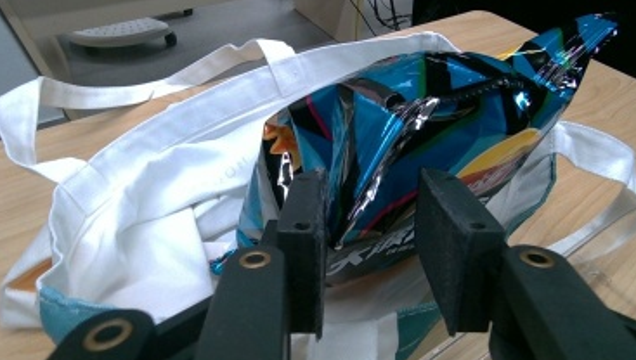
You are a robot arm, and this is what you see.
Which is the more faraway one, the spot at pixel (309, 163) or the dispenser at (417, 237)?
not visible
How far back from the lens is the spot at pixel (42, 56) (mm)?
1185 mm
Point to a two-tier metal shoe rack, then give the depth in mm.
two-tier metal shoe rack not visible
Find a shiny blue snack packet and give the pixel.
(434, 134)
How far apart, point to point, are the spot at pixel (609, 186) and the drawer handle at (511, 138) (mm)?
not found
